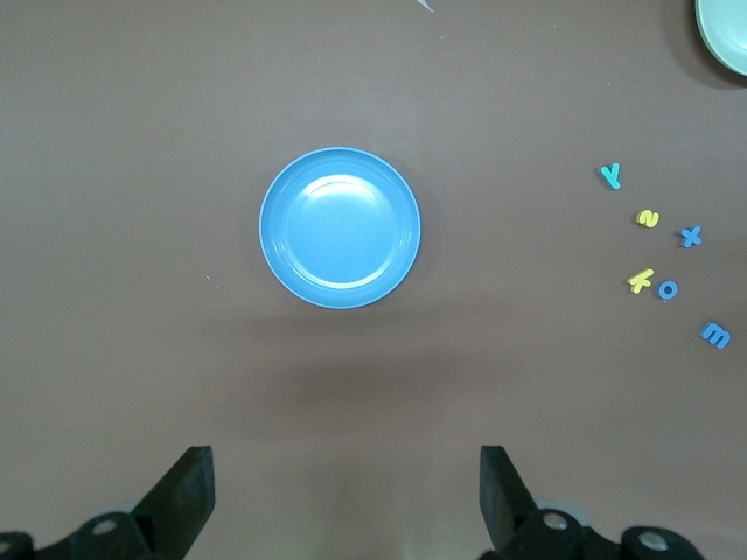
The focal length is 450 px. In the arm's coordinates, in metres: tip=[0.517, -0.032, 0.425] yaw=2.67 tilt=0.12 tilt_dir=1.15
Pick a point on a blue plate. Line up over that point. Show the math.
Blue plate: pixel (339, 216)
Where the gripper would land: (366, 265)
Offset right in the picture ~ -0.033 m
Offset up in the picture ~ 0.063 m
Picture right, in the arm's axes = (cos(yaw), sin(yaw)) = (cos(2.67), sin(2.67)) = (-0.891, 0.454)
Picture up, in the arm's axes = (-sin(yaw), cos(yaw)) = (-0.454, -0.891)
Move = offset right * picture right + offset up * picture up = -0.033 * (-0.891, 0.454) + 0.063 * (-0.454, -0.891) = (0.001, -0.071) m
New position = tip + move = (0.517, -0.032) + (0.001, -0.071) = (0.518, -0.103) m
Distance to move = sqrt(0.001**2 + (-0.071)**2) = 0.071 m
Lined up before moving (within 0.02 m)? 0.071 >= 0.02, so no
